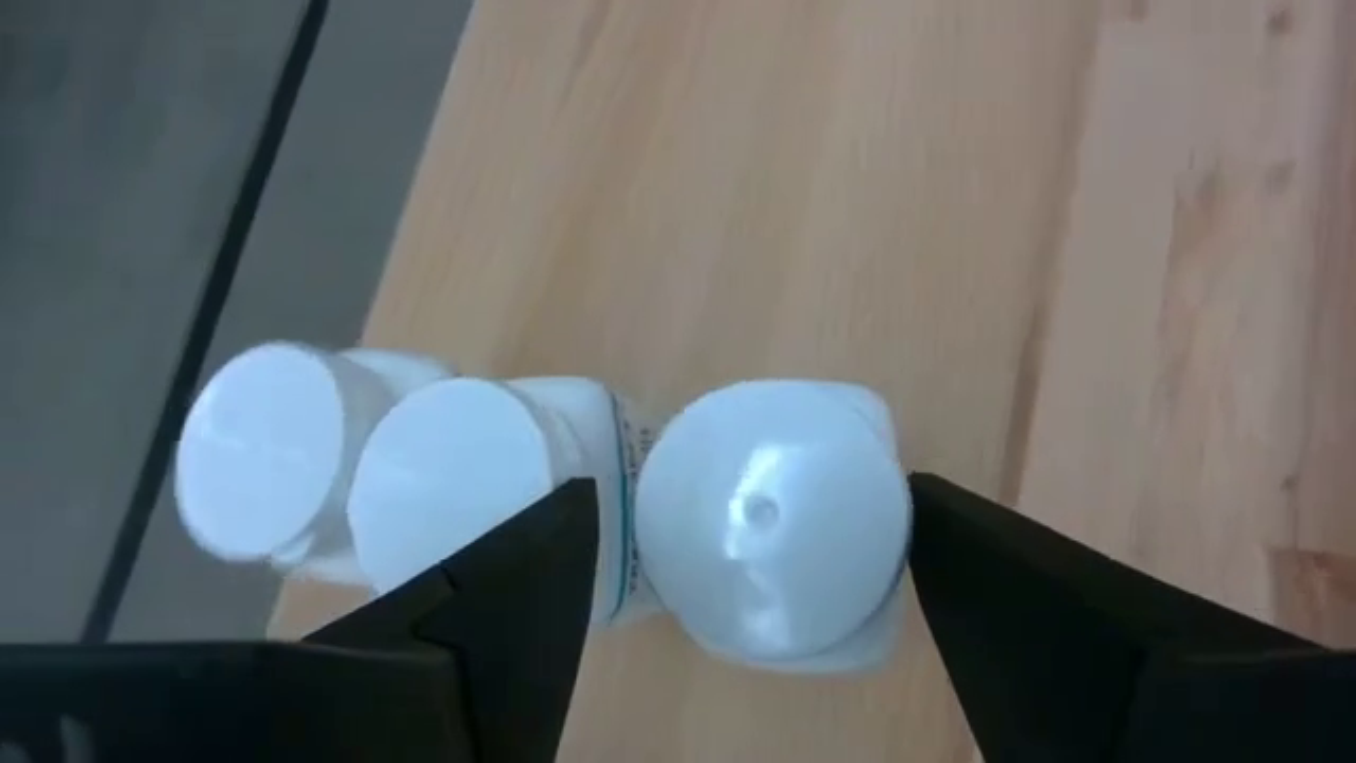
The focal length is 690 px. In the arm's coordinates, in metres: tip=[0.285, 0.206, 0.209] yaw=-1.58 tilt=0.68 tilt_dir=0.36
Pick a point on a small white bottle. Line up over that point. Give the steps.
Small white bottle: pixel (763, 530)
Where the gripper would land: (747, 508)
Gap right in the image ≈ 0.005 m
Gap up in the image ≈ -0.005 m
Image right, in the arm's axes = (cos(yaw), sin(yaw)) = (cos(-1.58), sin(-1.58)) = (-0.009, -1.000)
Image up, in the arm's axes = (-sin(yaw), cos(yaw)) = (1.000, -0.009)
Move = gap right × image right + gap up × image up = 0.005 × (-0.009, -1.000) + (-0.005) × (1.000, -0.009) = (-0.005, -0.005) m
New position = tip + move = (0.285, 0.206) + (-0.005, -0.005) = (0.280, 0.201) m
Length of the move = √((-0.005)² + (-0.005)²) = 0.007 m
Lined up before the move (within 0.02 m)? 0.007 < 0.02, so yes
